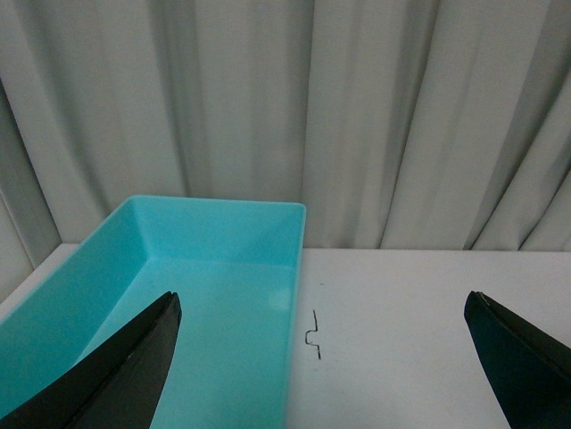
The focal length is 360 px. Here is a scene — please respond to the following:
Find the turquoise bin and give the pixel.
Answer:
[290,340]

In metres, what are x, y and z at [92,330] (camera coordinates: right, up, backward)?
(-0.216, -0.124, -0.397)

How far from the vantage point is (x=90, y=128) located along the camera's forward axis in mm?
460

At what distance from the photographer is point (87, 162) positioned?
485 mm

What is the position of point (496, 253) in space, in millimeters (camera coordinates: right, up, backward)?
(332, -53, -555)

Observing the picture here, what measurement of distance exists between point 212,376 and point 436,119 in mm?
384

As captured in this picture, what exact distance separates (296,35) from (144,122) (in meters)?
0.210

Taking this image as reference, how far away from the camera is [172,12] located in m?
0.387

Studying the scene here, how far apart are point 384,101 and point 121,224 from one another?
36.3 centimetres

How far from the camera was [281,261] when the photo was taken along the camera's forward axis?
0.506 metres

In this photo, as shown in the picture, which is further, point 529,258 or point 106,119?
point 529,258

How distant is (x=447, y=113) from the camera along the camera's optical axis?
0.420m

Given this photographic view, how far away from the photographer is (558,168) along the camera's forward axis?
476 mm

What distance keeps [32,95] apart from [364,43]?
15.56 inches

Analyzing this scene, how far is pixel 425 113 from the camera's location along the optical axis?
0.425 m

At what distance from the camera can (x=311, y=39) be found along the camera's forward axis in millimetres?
384

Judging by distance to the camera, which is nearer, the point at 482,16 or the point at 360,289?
the point at 482,16

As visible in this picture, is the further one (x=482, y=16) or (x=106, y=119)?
(x=106, y=119)
